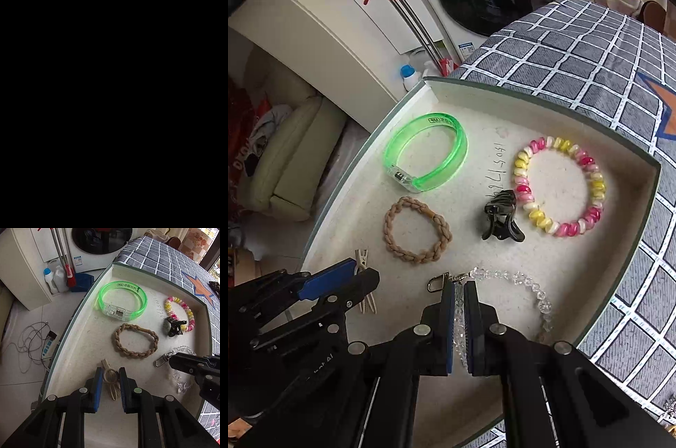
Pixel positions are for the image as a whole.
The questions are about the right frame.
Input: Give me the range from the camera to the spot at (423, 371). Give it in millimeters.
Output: approximately 61 millimeters
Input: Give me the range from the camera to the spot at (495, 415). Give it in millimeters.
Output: approximately 98 millimeters
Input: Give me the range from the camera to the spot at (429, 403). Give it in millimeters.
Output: approximately 120 millimeters
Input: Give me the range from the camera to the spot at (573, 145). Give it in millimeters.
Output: approximately 124 millimeters
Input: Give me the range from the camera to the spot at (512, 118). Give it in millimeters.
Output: approximately 149 millimeters
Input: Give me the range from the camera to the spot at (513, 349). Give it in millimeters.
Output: approximately 61 millimeters
